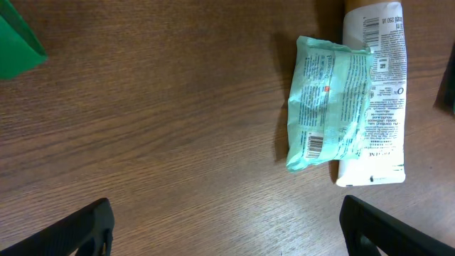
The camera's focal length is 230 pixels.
Is the mint-green crinkled packet seen at (329, 97)'s width under 16 centimeters? Yes or no?
Answer:
yes
Determine the length of the mint-green crinkled packet seen at (329, 97).
Answer:
11.1 centimeters
What's the range from the camera to the white tube seen at (373, 28)?
Answer:
21.8 centimeters
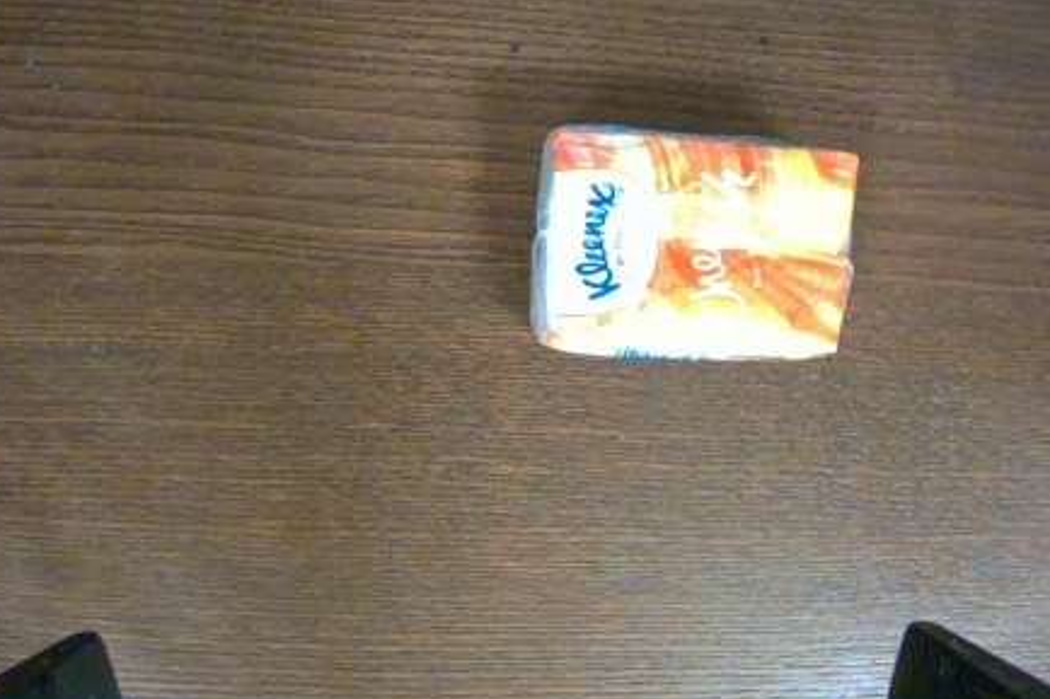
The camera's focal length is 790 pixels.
Is the orange Kleenex tissue pack seen at (693, 269)'s width under 8.3 centimeters? Yes or no?
Answer:
yes
Determine the length of the orange Kleenex tissue pack seen at (693, 269).
Answer:
7.7 centimeters
What's the range from the camera to the orange Kleenex tissue pack seen at (693, 269)?
Answer:
18.9 centimeters
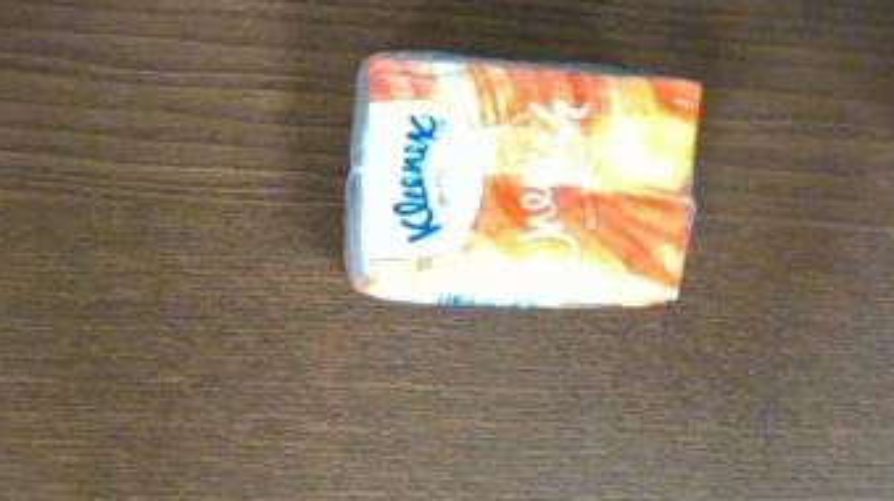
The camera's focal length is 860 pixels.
What's the range from the camera to the orange Kleenex tissue pack seen at (523, 162)?
Answer:
18.8 centimeters
